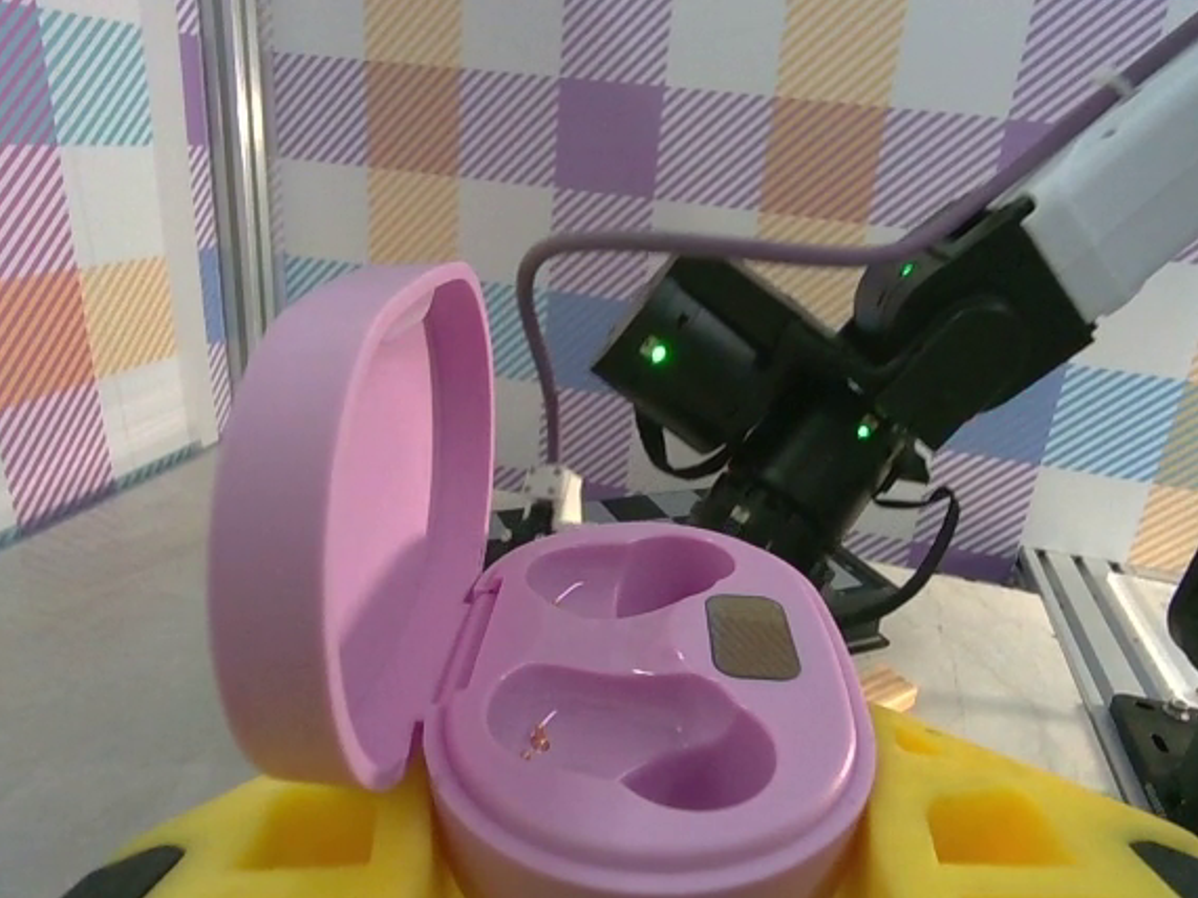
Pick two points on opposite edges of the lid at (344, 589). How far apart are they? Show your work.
True span ≈ 4.1 cm
Endpoints: (328, 782), (371, 267)
Apparent span = sqrt((371 - 328)^2 + (782 - 267)^2) = 517 px
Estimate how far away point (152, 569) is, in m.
0.546
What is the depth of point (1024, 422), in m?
0.677
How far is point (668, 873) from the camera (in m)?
0.056
